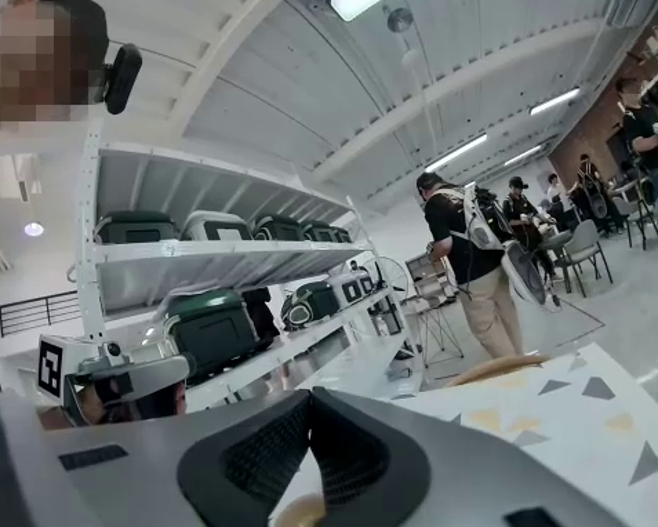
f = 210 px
Which is the more faraway one, point (371,289) or point (391,109)?
Point (391,109)
Need the closer of point (429,151) and point (305,177) to the camera.
Point (305,177)
what is distance of point (222,204) to the camera
~3.6 feet
Q: distance between point (340,229) and point (222,204)?
~3.1 feet
